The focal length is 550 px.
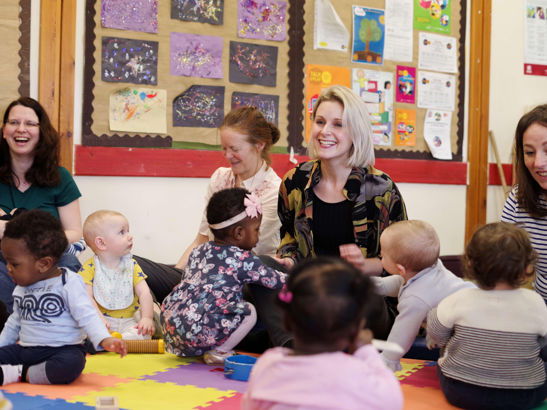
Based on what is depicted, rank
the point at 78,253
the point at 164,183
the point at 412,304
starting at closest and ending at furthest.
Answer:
the point at 412,304, the point at 78,253, the point at 164,183

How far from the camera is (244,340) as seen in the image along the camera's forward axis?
94.6 inches

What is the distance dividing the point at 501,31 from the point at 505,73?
330mm

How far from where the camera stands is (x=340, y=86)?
2485mm

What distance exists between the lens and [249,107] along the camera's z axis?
9.37 ft

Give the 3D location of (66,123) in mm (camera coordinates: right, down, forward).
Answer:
(-1175, -464, 3148)

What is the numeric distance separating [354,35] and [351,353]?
3.19 meters

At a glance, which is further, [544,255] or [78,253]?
[78,253]

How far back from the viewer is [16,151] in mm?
2845

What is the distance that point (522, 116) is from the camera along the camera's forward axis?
249 cm

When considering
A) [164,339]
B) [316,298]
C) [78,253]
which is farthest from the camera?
[78,253]

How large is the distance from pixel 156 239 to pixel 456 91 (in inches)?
100

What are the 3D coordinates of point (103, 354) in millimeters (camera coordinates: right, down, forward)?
(-724, 636, 2356)

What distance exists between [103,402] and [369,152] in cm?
150

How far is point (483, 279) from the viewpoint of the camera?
5.24 feet

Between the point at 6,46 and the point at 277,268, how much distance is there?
1967 mm

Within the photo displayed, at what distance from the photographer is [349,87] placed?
12.8 ft

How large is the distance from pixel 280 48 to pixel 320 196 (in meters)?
1.58

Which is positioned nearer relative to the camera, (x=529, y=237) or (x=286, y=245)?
(x=529, y=237)

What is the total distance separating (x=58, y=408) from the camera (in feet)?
5.15

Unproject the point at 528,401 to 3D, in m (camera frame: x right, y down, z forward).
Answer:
(0.74, 0.57, 1.60)

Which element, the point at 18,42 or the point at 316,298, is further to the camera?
the point at 18,42

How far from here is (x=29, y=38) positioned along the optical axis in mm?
3059
